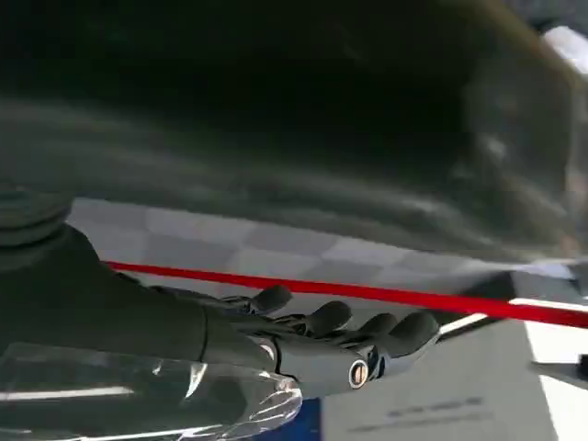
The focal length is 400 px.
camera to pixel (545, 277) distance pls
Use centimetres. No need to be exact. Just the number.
302
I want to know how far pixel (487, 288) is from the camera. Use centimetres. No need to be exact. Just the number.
308
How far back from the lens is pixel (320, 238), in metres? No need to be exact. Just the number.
2.35
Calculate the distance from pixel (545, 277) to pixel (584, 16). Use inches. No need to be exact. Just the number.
100
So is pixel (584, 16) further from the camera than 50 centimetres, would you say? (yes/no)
Yes.
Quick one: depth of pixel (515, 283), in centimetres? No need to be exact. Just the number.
293
